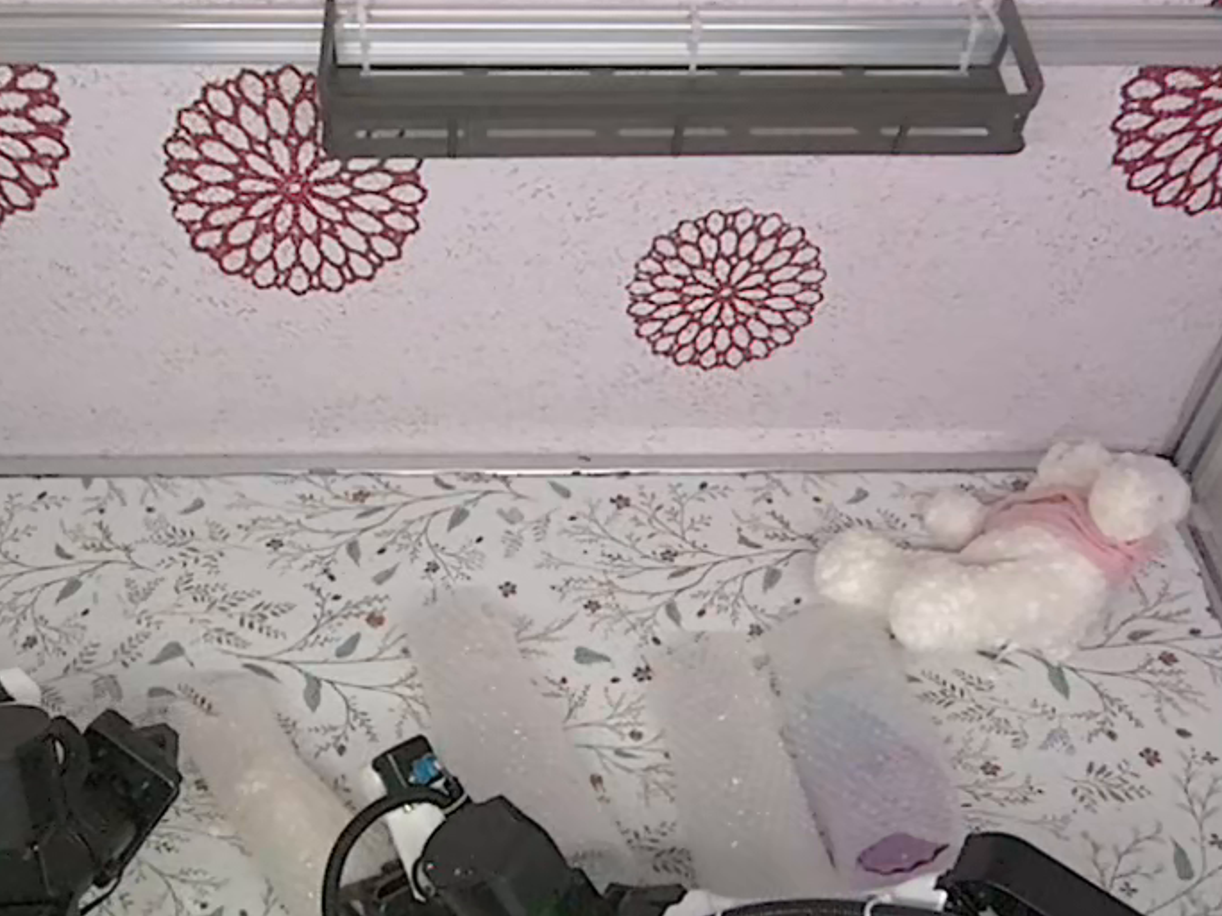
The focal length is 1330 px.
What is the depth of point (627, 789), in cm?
102.2
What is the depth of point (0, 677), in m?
0.831
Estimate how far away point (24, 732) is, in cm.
69.9
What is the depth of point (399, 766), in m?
0.799
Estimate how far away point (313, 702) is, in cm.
107.1
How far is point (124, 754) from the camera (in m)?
0.793
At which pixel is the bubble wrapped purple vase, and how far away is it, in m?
(872, 759), 0.930 m
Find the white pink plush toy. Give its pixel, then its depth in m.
(1006, 576), 1.010 m
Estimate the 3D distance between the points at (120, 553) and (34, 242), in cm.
27.0
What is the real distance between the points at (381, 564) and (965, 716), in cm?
50.2
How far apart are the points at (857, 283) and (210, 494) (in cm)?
60.3
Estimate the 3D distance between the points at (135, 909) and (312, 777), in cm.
15.7
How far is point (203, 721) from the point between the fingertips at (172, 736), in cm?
9.4
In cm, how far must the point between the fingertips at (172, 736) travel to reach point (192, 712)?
10.0
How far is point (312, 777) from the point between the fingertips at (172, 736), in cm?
11.6
